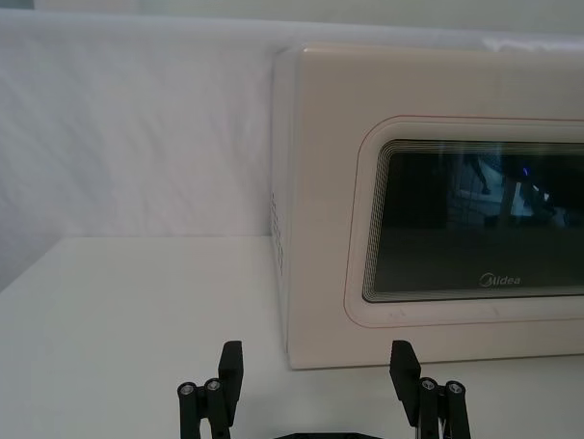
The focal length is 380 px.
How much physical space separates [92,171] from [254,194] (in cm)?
22.1

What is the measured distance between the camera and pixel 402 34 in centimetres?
49.6

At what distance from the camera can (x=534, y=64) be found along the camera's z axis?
22.3 centimetres

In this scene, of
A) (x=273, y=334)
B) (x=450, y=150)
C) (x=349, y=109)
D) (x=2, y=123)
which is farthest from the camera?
(x=2, y=123)

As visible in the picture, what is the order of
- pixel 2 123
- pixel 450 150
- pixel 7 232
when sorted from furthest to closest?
pixel 7 232 > pixel 2 123 > pixel 450 150

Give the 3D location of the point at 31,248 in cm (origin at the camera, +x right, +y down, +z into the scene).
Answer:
(-37.6, 4.2, 54.9)

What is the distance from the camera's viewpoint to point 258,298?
1.409 ft

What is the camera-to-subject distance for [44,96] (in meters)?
0.476

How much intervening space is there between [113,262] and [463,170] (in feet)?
1.383

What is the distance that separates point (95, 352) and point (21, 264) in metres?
0.311

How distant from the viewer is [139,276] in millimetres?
459

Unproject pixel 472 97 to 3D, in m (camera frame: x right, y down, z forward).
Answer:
(0.108, -0.073, 0.227)

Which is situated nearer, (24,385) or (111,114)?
(24,385)

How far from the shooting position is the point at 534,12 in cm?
62.0

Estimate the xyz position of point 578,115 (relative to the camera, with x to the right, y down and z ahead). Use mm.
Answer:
(182, -66, 239)

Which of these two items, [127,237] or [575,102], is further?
[127,237]

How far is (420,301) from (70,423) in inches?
10.77

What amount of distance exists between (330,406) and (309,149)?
0.638 ft

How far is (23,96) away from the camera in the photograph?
1.551 ft

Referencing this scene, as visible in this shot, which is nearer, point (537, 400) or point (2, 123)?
point (537, 400)

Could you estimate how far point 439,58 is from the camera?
215 mm

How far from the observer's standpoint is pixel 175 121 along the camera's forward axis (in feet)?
1.654

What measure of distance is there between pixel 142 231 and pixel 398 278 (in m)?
0.410
